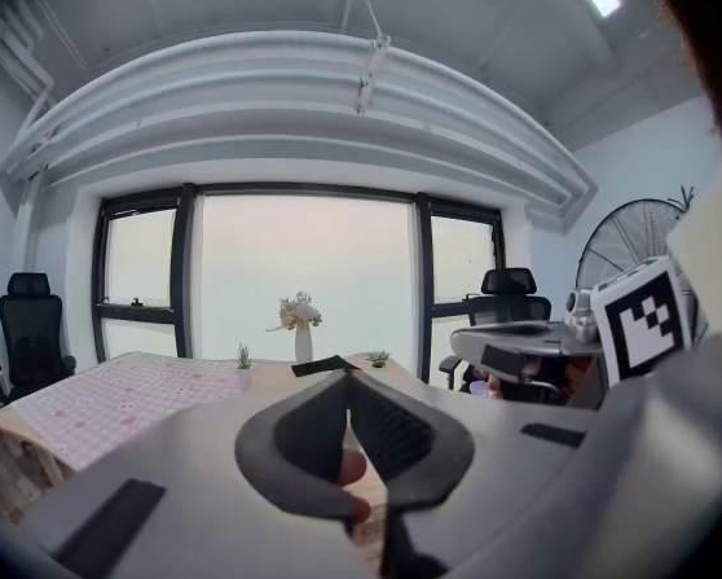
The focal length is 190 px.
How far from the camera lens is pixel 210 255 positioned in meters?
1.092

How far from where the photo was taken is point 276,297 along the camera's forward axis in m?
1.216

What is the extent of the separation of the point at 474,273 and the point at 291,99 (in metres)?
1.794

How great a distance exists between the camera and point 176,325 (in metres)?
0.958

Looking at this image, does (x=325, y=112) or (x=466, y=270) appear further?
(x=466, y=270)

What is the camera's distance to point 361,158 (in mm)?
987

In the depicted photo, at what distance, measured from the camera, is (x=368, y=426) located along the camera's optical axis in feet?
0.307

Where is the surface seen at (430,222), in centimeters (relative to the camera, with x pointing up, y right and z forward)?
(51.0, 53.6, 141.1)

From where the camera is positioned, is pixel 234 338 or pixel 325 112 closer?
pixel 325 112

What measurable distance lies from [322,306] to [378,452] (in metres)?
1.239

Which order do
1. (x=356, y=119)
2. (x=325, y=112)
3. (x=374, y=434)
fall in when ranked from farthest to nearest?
(x=356, y=119)
(x=325, y=112)
(x=374, y=434)

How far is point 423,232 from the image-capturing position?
1396 mm

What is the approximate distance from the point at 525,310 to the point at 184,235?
7.703 ft

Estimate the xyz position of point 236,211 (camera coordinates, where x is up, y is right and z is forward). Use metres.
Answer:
(0.524, -0.851, 1.121)

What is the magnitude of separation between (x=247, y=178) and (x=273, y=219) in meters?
0.327

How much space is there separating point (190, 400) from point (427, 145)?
1779mm

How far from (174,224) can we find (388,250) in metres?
1.526

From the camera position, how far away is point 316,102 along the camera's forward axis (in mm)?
705

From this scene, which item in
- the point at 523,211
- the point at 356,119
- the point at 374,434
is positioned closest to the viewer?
the point at 374,434

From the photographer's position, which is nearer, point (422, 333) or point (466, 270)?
point (422, 333)

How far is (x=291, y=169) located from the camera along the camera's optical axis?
980mm

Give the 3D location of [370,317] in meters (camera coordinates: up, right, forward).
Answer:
(-0.203, 0.069, 1.386)

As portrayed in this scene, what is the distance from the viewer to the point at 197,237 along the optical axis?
41.23 inches
